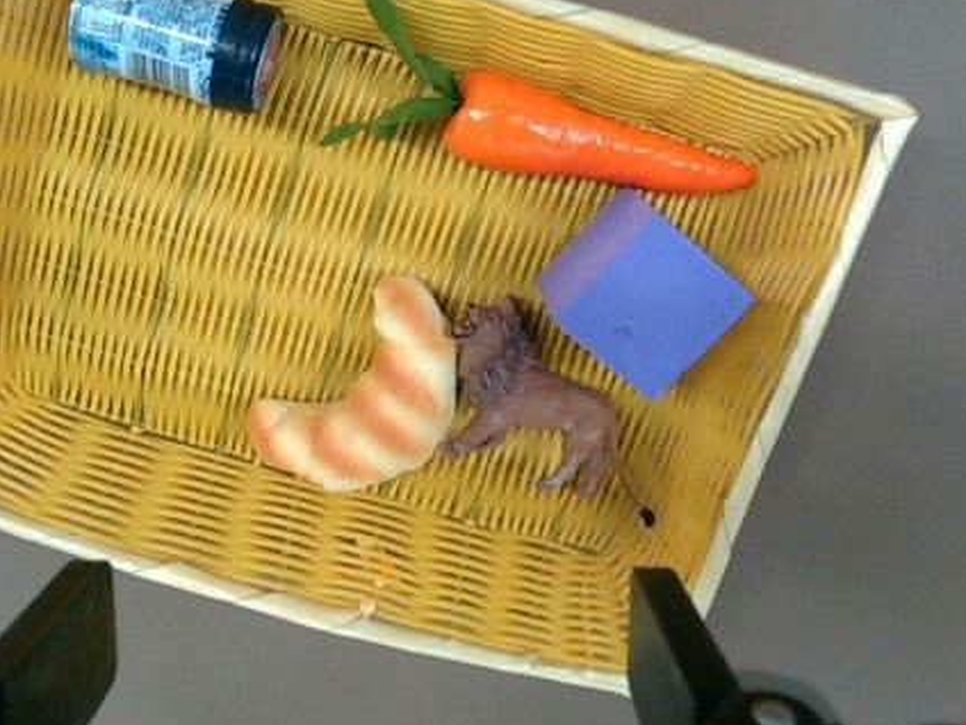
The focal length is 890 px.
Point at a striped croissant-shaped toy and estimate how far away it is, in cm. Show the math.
Position in the image: (383, 432)
Edge pixels: (296, 473), (448, 326)
Span in the image = √((448 − 296)² + (473 − 326)²) = 211 px
Physical span ≈ 10.3 cm
Depth = focal length × physical span ÷ span in the image = 890 × 10.3 ÷ 211 = 43.4 cm
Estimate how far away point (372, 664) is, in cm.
48.3
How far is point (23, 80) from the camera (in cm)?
39.4
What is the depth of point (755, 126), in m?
0.377
